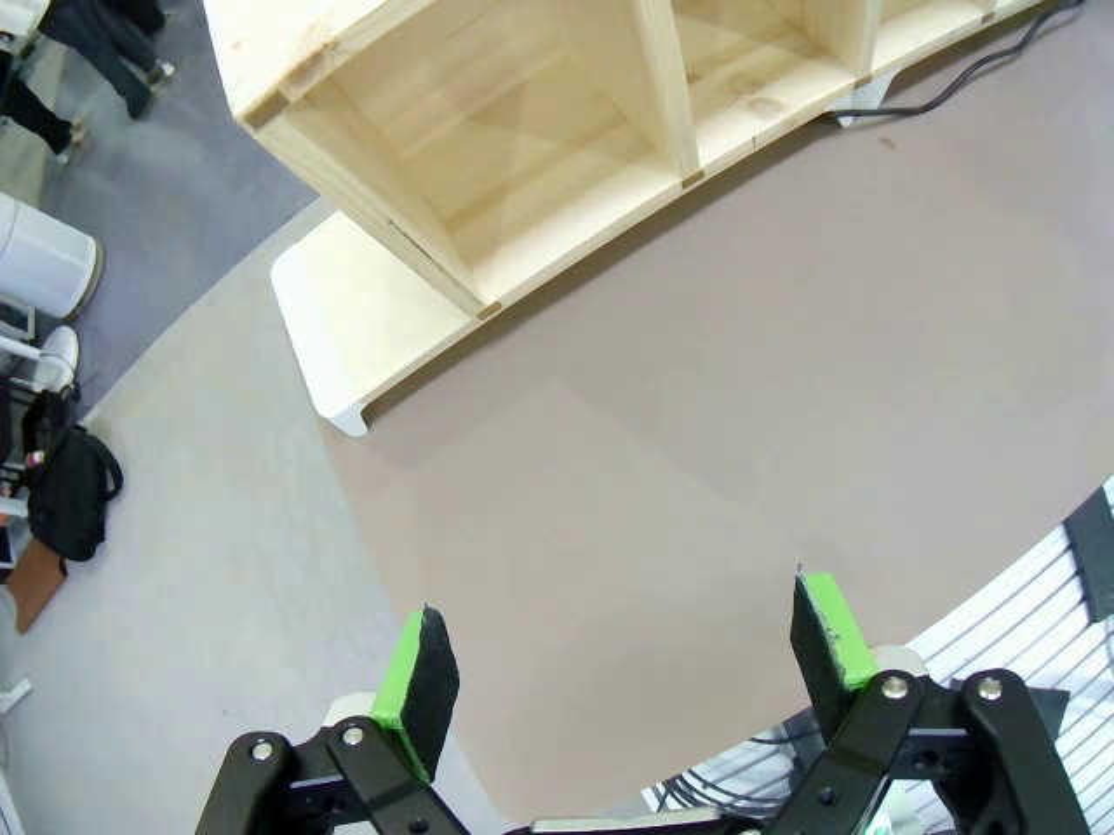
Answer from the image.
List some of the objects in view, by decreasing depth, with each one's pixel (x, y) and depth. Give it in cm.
1. brown cardboard piece: [35, 578]; 182.2 cm
2. white trash bin: [47, 265]; 180.8 cm
3. black backpack: [68, 500]; 168.4 cm
4. wooden shelf: [752, 73]; 45.8 cm

